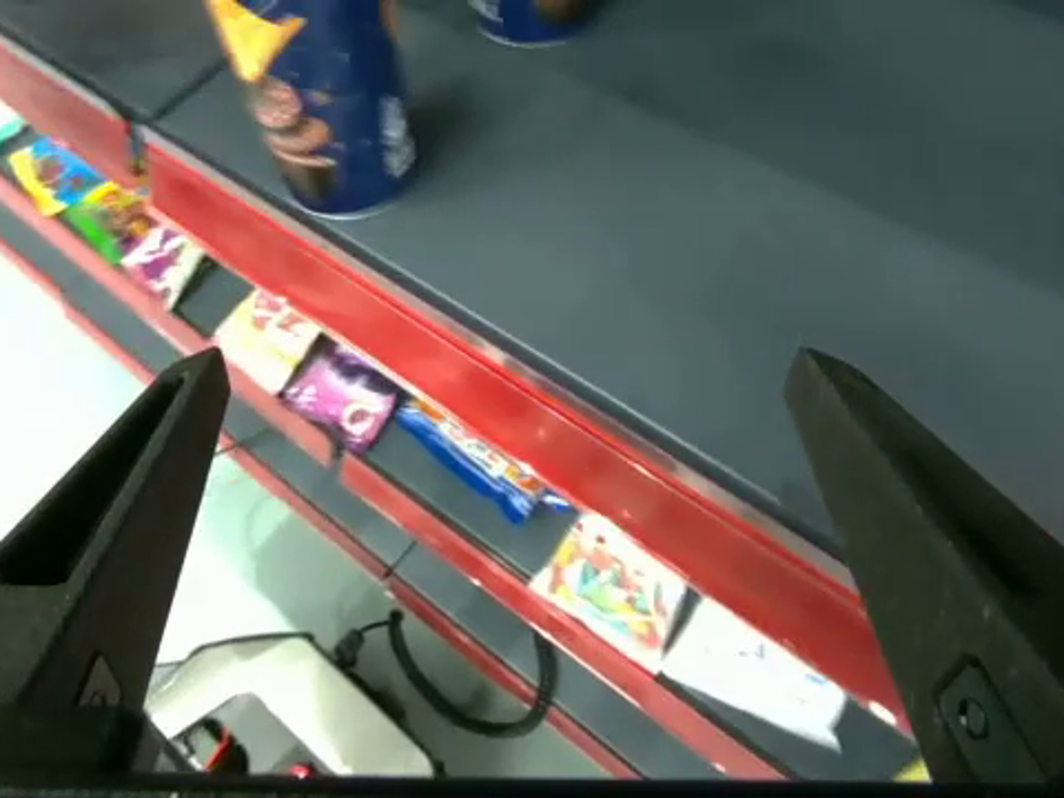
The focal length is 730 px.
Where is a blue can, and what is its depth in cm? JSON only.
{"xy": [309, 47], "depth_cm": 24.3}
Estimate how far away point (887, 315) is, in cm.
27.5
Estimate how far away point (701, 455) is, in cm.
25.7
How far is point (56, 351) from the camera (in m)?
1.43
